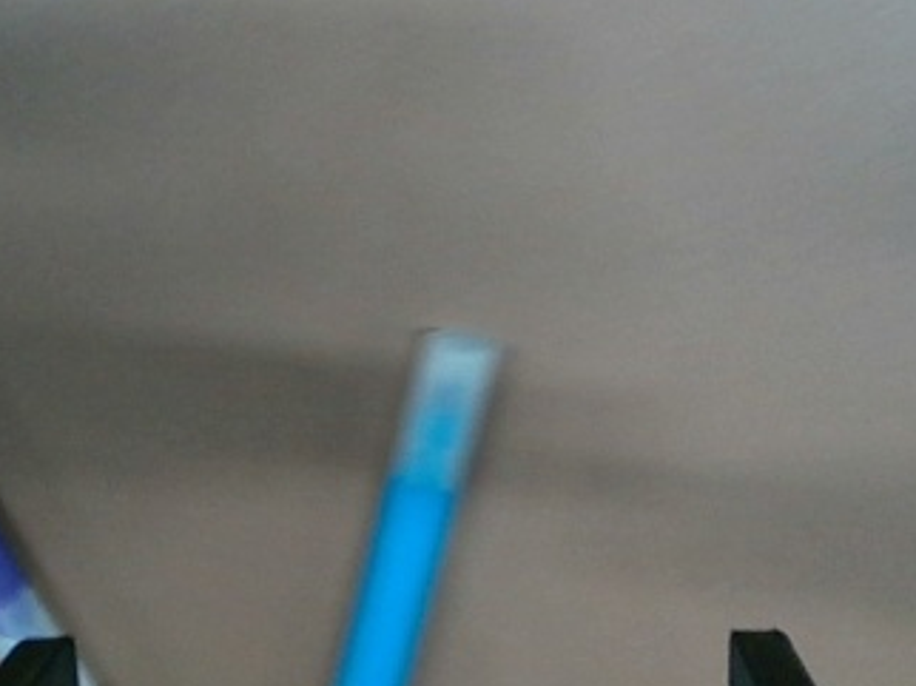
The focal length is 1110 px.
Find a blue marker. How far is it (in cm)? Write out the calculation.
Position in the image: (456, 362)
Endpoints: (366, 569), (434, 588)
Apparent span = sqrt((434 - 366)^2 + (588 - 569)^2) = 71 px
Real span: about 1.7 cm
Distance from the camera = focal length * real span / apparent span = 1110 * 1.7 / 71 = 26.6 cm
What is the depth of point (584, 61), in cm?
24.0
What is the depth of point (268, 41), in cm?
24.3
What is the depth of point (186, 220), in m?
0.254
